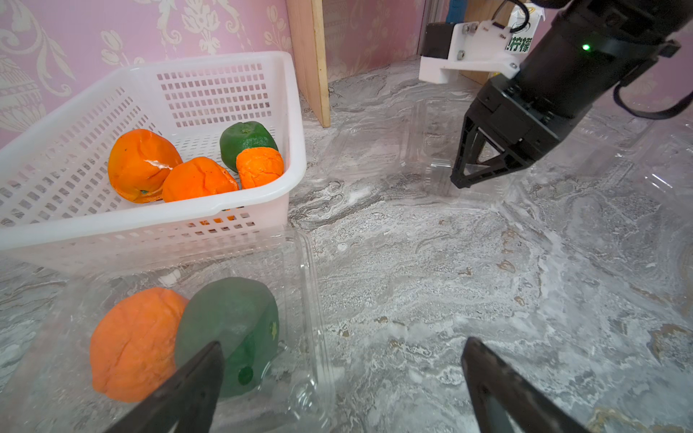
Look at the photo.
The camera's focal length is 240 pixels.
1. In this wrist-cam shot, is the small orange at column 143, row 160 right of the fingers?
nope
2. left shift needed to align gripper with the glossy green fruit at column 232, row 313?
yep
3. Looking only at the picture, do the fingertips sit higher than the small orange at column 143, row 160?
nope
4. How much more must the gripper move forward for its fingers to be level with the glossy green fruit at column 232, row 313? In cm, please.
5 centimetres
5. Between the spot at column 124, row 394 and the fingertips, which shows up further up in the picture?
the fingertips
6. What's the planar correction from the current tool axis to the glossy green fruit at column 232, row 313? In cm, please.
left 7 centimetres, then down 4 centimetres
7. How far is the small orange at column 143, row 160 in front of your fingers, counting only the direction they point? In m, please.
0.21 metres
